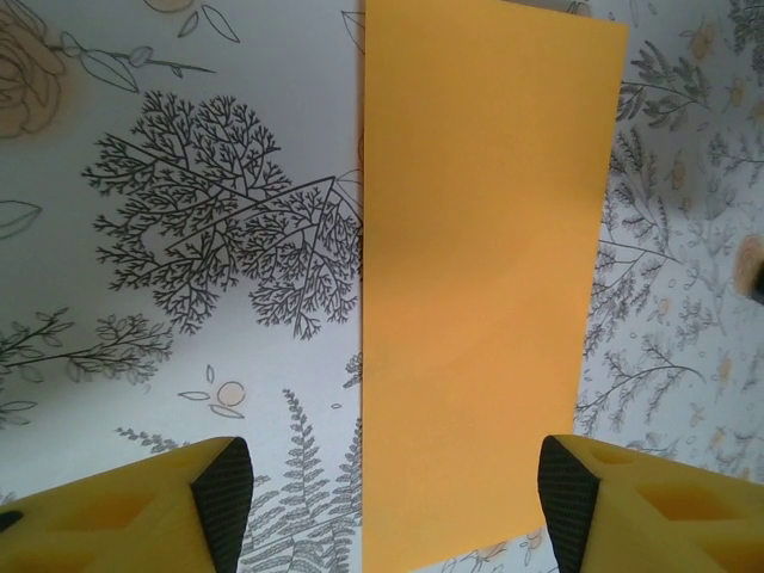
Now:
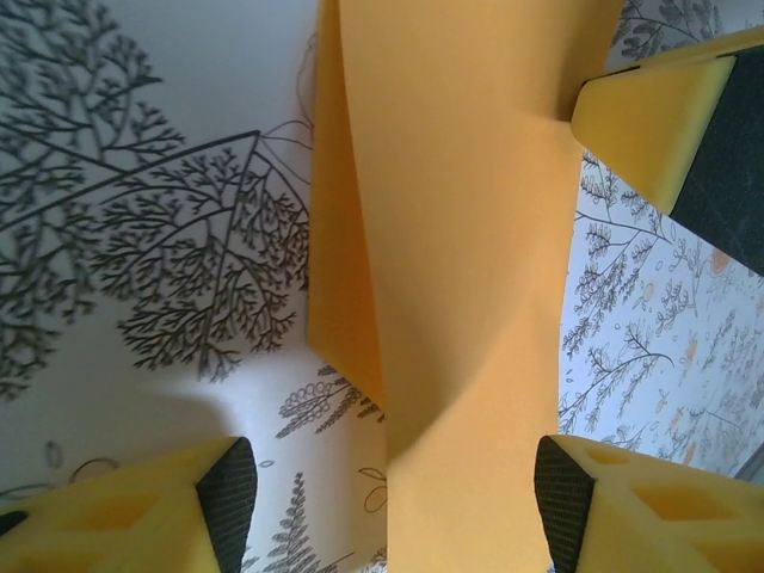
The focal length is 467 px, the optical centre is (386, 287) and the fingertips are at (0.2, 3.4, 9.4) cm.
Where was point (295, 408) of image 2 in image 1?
[356, 367]
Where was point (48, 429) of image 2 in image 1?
[208, 356]
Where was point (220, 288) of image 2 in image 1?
[309, 275]
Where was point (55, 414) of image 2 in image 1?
[213, 347]
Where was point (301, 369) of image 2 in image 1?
[360, 338]
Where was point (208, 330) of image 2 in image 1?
[301, 303]
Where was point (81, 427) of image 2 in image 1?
[225, 358]
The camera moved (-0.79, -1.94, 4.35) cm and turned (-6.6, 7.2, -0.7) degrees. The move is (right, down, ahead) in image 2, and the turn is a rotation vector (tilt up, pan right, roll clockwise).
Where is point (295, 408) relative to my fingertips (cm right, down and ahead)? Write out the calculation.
Same point in image 1: (356, 367)
Lens distortion: small
Corrected for the turn = (356, 367) rotated by (6.6, -7.2, 0.7) degrees = (296, 313)
Disparity in y = 313 − 408 = -95 px
Pixels from centre = 313 − 287 = 26 px
Depth = (focal length × move down − pixels from centre × move ahead) ÷ disparity = (467 × (-1.94) − 26 × 4.35) ÷ (-95) = (-905.98 − 113.1) ÷ (-95) = -1019.08 ÷ (-95) = 10.7 cm
Right of the camera = (x − centre x) × depth ÷ focal length = (295 − 386) × 10.7 ÷ 467 = -2.1 cm
Down from the camera = (y − centre y) × depth ÷ focal length = (408 − 287) × 10.7 ÷ 467 = 2.8 cm
From the fingertips = (right, down, depth) − fingertips = (-2.1, 2.8, 10.7) − (0.2, 3.4, 9.4) = (-2.3, -0.6, 1.3) cm
Would the fingertips close on that exact spot? maybe
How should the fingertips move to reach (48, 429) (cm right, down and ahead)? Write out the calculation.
Same point in image 1: (208, 356)
Lens distortion: small
Corrected for the turn = (208, 356) rotated by (6.6, -7.2, 0.7) degrees = (139, 301)
Disparity in y = 301 − 429 = -128 px
Pixels from centre = 301 − 287 = 14 px
Depth = (focal length × move down − pixels from centre × move ahead) ÷ disparity = (467 × (-1.94) − 14 × 4.35) ÷ (-128) = (-905.98 − 60.9) ÷ (-128) = -966.88 ÷ (-128) = 7.6 cm
Right of the camera = (x − centre x) × depth ÷ focal length = (48 − 386) × 7.6 ÷ 467 = -5.5 cm
Down from the camera = (y − centre y) × depth ÷ focal length = (429 − 287) × 7.6 ÷ 467 = 2.3 cm
From the fingertips = (right, down, depth) − fingertips = (-5.5, 2.3, 7.6) − (0.2, 3.4, 9.4) = (-5.7, -1.1, -1.8) cm
Would the fingertips close on that exact spot? no
